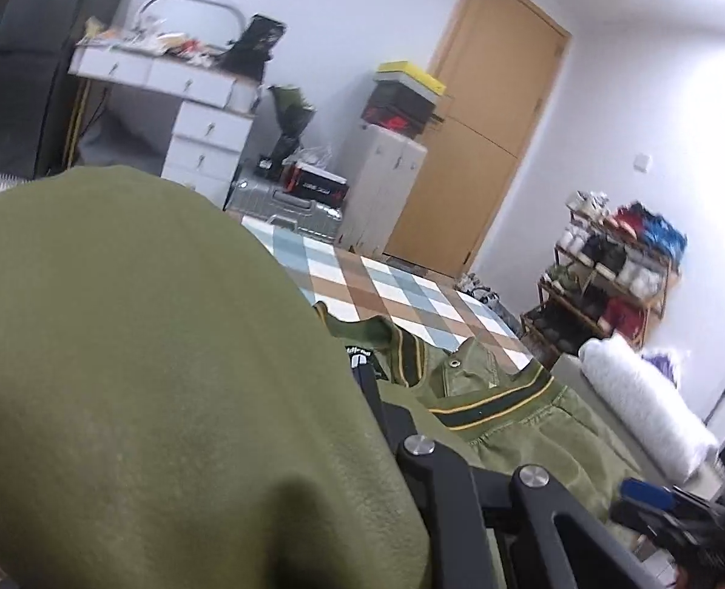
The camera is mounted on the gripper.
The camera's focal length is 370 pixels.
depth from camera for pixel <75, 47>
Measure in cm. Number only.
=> 98.0
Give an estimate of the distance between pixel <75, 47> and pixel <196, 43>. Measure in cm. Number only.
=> 56.6
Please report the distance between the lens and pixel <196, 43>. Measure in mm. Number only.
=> 1284
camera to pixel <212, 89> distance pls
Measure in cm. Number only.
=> 127.3
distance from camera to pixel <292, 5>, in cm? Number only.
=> 148.0
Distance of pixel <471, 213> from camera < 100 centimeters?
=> no
